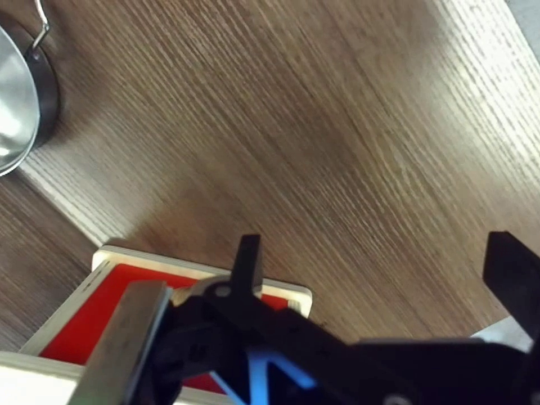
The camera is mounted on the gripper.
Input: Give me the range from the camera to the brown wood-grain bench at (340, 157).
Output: 0.248 m
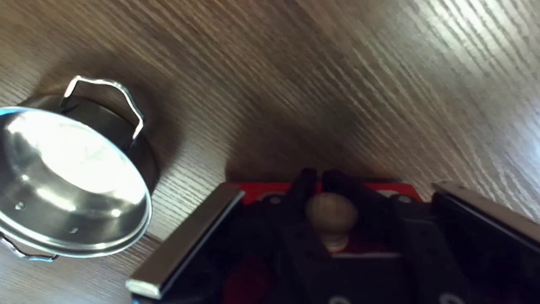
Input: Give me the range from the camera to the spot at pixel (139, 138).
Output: 0.175 m
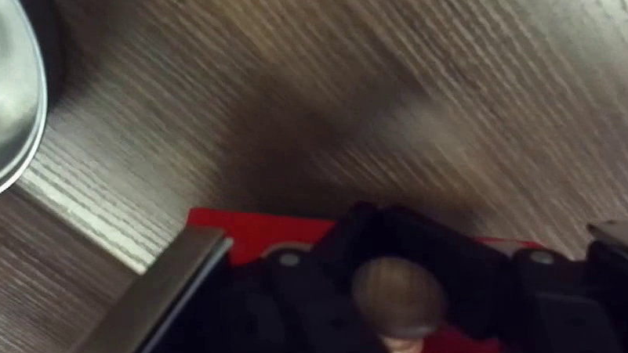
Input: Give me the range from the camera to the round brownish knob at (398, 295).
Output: 0.144 m
